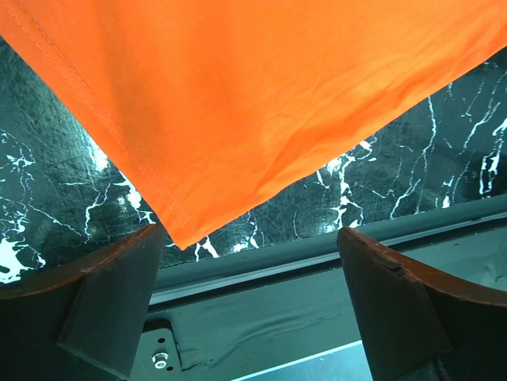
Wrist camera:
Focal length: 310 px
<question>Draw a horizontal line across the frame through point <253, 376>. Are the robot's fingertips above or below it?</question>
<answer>above</answer>
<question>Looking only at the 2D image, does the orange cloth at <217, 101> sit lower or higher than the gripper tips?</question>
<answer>higher</answer>
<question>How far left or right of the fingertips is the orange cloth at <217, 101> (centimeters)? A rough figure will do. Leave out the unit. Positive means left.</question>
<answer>2</answer>
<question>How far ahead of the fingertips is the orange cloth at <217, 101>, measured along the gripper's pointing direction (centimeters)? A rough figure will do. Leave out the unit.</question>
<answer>9</answer>
